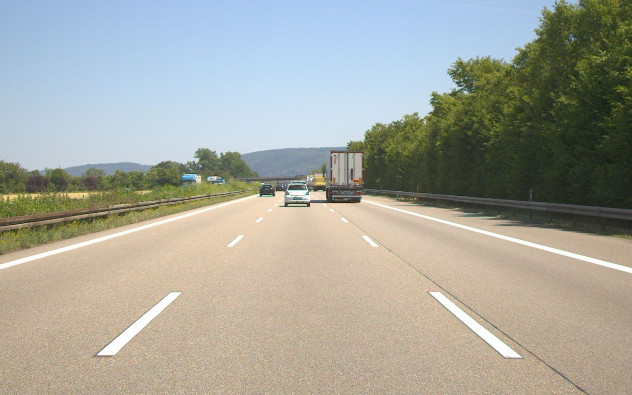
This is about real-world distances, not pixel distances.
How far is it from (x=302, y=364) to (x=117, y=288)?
7.41 metres

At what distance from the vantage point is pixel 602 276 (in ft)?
63.5

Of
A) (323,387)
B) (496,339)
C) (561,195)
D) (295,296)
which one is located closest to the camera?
(323,387)

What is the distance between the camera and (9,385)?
345 inches

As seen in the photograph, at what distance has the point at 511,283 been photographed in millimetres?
17910

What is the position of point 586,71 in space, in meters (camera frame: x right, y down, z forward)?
(11.58, -5.37, 50.64)

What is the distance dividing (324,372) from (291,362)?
1.83 ft

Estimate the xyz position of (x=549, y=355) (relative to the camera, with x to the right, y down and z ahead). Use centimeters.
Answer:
(207, 139, 1052)

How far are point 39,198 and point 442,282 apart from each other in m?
20.6

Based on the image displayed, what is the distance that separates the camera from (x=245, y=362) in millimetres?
10031

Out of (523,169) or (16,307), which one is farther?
(523,169)

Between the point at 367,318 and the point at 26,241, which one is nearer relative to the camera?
the point at 367,318

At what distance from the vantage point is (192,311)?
1387cm

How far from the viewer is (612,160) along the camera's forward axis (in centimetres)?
4362

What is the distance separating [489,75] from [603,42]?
29925 mm

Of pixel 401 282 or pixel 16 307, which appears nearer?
pixel 16 307

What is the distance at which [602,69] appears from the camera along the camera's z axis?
1791 inches

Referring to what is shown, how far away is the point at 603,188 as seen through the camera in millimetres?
43259

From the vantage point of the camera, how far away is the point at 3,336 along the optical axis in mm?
11632

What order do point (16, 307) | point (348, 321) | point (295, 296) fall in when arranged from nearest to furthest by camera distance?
point (348, 321) < point (16, 307) < point (295, 296)

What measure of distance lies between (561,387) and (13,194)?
85.4ft

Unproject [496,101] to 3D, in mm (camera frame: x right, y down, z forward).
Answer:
(11817, -6230, 77288)

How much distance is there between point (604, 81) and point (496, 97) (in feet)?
99.6
